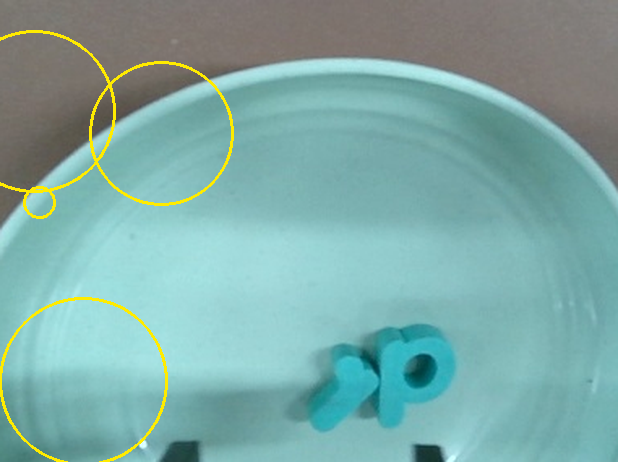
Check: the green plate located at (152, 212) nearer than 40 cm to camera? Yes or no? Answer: yes
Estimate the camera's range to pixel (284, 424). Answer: 19.8 cm
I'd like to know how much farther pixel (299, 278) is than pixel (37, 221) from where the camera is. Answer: 3.5 cm
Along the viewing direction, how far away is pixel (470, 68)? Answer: 17.3 cm
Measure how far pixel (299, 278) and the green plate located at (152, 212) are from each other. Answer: 4.5 cm
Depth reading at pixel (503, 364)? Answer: 20.1 cm
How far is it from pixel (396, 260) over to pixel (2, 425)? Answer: 11.6 cm
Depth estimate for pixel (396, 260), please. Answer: 18.5 cm
